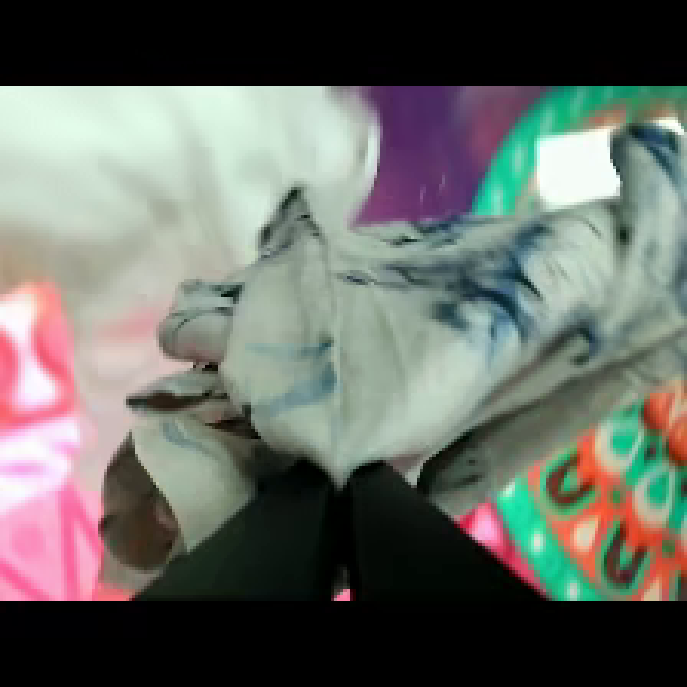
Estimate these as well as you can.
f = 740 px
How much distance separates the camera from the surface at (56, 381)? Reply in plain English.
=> It's 46.9 centimeters away.
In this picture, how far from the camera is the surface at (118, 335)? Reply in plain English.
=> It's 48.5 centimeters away.
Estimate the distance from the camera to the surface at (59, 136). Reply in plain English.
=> I'd say 39.9 centimeters.
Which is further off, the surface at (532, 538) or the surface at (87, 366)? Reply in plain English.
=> The surface at (532, 538) is further away.
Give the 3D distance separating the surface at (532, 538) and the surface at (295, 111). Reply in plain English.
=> Roughly 36.5 centimeters in a straight line.
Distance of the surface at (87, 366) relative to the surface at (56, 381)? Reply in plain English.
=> Around 2.1 centimeters, point to point.
